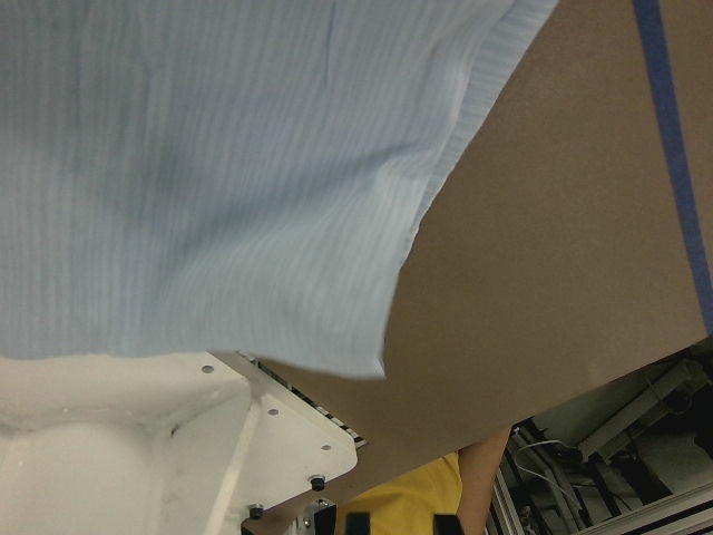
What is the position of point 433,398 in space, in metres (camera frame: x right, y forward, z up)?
(0.056, 0.377, -0.097)

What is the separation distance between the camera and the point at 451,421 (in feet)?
1.316

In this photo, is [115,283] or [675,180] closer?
[115,283]

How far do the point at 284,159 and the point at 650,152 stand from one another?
185 millimetres

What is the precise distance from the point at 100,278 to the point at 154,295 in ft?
0.083

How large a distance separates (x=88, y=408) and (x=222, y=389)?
8.4cm

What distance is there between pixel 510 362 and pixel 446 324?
0.070m

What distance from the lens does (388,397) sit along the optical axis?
14.52 inches

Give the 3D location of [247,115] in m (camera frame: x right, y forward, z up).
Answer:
(-0.046, 0.214, 0.062)

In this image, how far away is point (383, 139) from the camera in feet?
0.742

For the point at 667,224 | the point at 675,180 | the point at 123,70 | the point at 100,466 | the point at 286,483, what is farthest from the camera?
the point at 286,483

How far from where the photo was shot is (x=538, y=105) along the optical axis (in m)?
0.236

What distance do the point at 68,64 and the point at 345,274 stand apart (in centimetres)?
14.4

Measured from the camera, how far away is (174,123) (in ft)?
0.692

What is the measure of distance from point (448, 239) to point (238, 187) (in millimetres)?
115

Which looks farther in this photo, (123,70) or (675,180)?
(675,180)

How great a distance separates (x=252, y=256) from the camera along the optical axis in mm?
247

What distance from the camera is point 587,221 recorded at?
28.6cm

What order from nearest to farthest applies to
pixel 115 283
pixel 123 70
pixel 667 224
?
pixel 123 70 < pixel 115 283 < pixel 667 224

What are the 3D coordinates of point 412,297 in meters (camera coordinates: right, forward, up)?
(0.033, 0.305, -0.019)

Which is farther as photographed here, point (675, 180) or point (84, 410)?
point (84, 410)

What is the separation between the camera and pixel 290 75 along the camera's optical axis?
207mm

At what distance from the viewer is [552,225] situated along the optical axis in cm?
28.4
